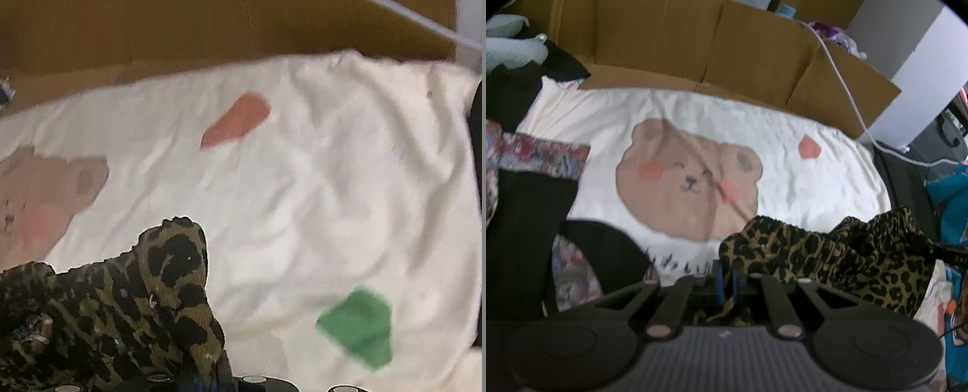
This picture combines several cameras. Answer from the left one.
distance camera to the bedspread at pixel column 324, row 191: 31.3 centimeters
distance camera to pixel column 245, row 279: 28.4 centimeters
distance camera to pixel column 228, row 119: 40.8 centimeters
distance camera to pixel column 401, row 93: 34.0 centimeters
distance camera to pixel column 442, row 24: 35.5 centimeters
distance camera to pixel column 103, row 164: 42.5 centimeters
